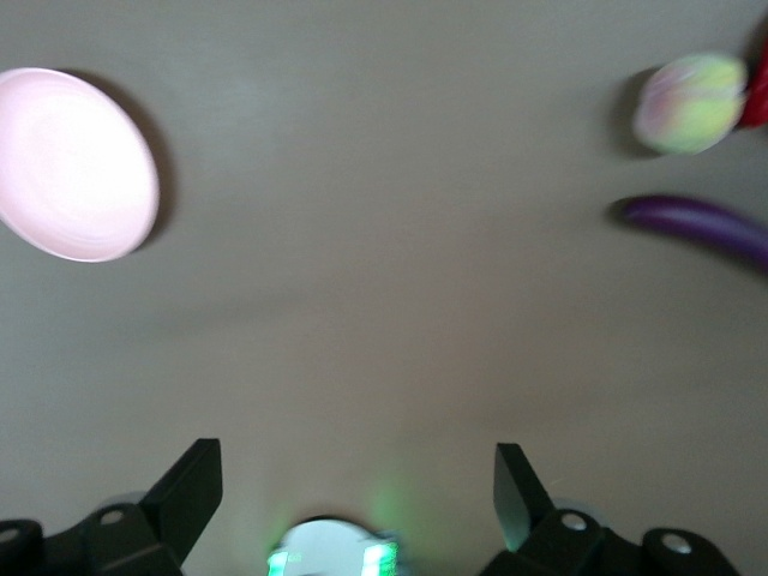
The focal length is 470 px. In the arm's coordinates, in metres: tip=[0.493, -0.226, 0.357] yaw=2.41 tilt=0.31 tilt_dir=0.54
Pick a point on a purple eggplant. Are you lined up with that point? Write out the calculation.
Purple eggplant: pixel (711, 225)
Where the gripper would land: (407, 225)
Gap right in the image: about 0.290 m
Gap up in the image: about 0.011 m
Image right, in the arm's axes = (cos(yaw), sin(yaw)) = (cos(2.41), sin(2.41)) = (-0.744, 0.668)
Image up, in the arm's axes = (-sin(yaw), cos(yaw)) = (-0.668, -0.744)
Move = gap right * image right + gap up * image up = 0.290 * (-0.744, 0.668) + 0.011 * (-0.668, -0.744) = (-0.223, 0.186) m
Target = tip + move = (0.493, -0.226) + (-0.223, 0.186) = (0.270, -0.040) m
Distance to move = sqrt((-0.223)^2 + 0.186^2) = 0.290 m
Lined up (within 0.02 m)? 0.290 >= 0.02, so no
